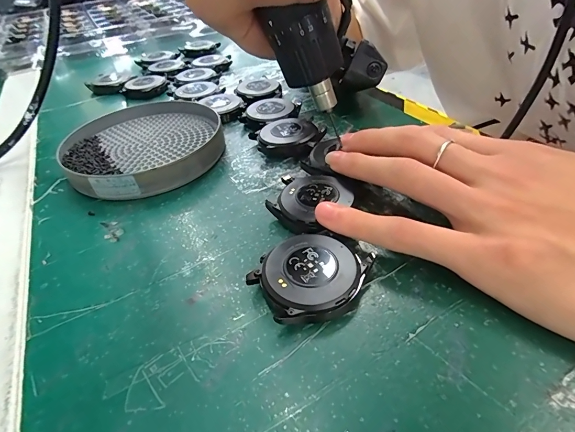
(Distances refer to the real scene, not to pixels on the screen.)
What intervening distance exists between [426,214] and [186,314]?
0.133 metres

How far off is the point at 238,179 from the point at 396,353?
5.67 inches

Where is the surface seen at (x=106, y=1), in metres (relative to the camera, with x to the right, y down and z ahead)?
(-0.381, -0.452, 0.703)

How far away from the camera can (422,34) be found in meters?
0.350

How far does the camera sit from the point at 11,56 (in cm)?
45.8

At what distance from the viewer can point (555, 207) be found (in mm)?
131

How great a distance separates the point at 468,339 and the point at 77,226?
21.3 cm

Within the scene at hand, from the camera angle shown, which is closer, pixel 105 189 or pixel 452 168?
pixel 452 168

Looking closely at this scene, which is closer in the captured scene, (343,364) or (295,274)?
(343,364)

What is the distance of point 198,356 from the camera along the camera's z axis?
0.133 m

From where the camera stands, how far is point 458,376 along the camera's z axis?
4.72 inches

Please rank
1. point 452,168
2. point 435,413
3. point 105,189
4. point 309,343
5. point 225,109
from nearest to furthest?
point 435,413 → point 309,343 → point 452,168 → point 105,189 → point 225,109

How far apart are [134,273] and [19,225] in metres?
0.094

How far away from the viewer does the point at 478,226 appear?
0.466 ft

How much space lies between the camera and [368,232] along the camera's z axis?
0.155m

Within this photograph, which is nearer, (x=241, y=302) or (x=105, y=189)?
(x=241, y=302)

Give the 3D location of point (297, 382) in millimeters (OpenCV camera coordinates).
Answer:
(4, 61, 122)

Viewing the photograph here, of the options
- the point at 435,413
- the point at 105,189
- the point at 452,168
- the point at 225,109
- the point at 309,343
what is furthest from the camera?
the point at 225,109

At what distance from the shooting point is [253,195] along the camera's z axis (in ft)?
0.691

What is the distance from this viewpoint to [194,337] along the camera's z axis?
0.457ft

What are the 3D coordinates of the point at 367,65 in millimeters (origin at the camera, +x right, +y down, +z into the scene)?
(62, -115, 255)

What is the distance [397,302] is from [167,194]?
0.155 metres

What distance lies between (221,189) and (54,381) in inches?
5.11
